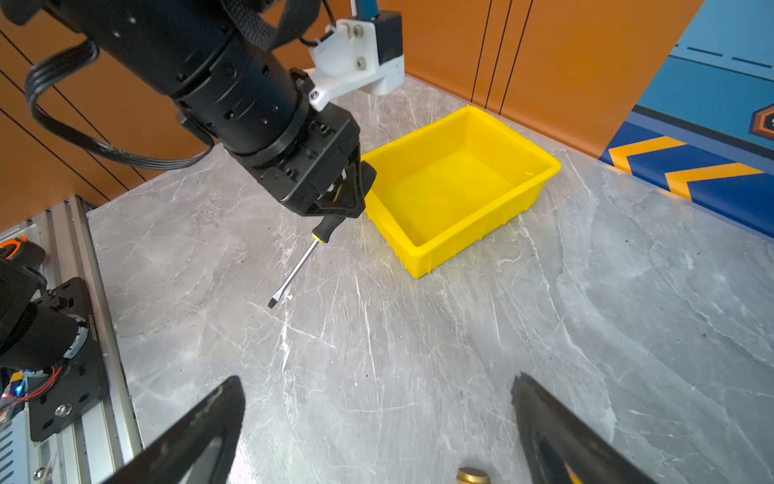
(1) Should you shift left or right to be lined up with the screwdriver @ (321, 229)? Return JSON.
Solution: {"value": "left"}
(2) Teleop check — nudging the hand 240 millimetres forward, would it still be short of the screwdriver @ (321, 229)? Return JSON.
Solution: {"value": false}
